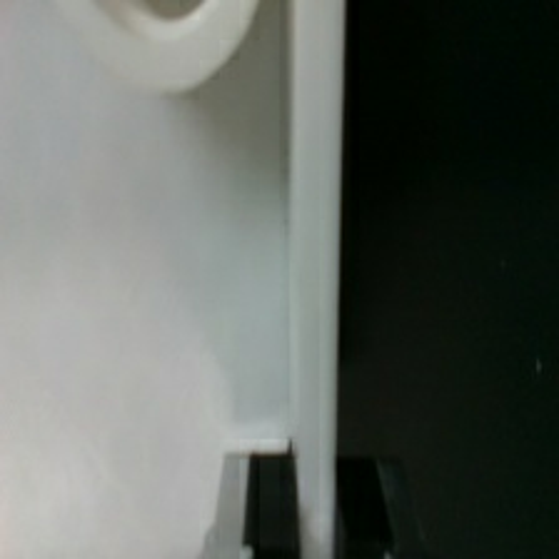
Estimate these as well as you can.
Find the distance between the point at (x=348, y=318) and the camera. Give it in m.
About 0.099 m.

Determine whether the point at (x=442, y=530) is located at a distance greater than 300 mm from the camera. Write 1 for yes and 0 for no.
0

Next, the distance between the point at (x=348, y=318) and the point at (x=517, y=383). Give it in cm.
About 4.7 cm.

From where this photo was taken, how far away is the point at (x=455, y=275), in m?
About 0.099 m.

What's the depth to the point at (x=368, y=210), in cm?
About 9.4 cm.

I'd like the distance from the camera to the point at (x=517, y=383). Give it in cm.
About 10.5 cm.

